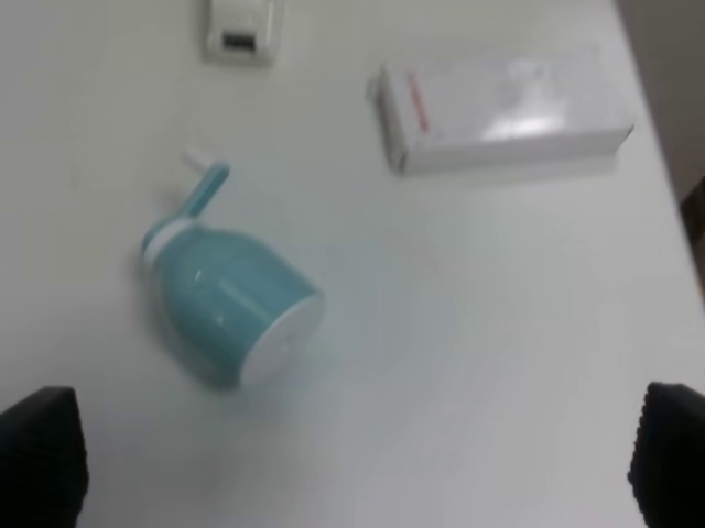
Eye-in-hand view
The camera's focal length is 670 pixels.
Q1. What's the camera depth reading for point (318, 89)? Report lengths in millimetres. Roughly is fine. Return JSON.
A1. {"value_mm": 480}

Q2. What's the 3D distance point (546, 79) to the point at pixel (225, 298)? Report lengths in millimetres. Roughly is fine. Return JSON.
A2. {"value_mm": 284}

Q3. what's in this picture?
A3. A white table with a teal bottle-shaped object lying on its side, a white box with a red mark, and part of a small white item with a dark slot, with black gripper tips at the lower corners.

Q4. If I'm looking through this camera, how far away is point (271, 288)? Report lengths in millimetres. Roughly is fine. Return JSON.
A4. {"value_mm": 301}

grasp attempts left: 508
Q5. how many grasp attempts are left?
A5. There are 508 grasp attempts left.

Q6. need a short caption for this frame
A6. A teal bottle-shaped object and a white box on a white tabletop.

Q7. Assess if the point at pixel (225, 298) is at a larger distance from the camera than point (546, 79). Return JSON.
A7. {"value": false}

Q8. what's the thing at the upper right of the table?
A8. white box with a red mark

